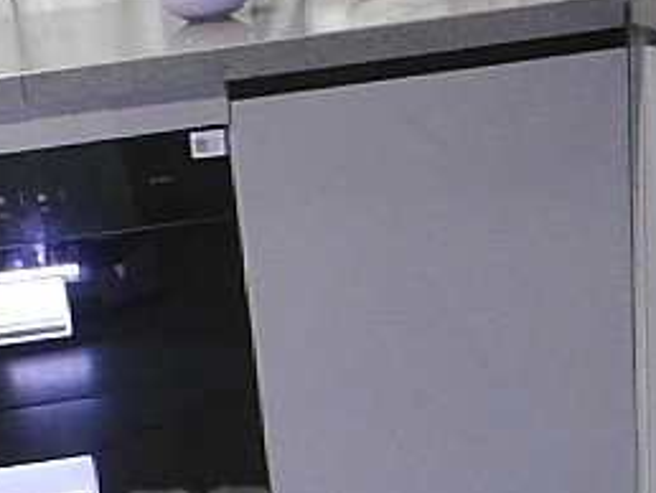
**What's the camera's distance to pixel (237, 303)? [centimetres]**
152 cm.

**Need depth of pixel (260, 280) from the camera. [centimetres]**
151 cm.

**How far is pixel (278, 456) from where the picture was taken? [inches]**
63 in.

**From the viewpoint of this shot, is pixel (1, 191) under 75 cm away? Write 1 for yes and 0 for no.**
0

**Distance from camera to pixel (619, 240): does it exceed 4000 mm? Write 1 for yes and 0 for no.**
0

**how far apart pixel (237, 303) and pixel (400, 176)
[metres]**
0.24 m.

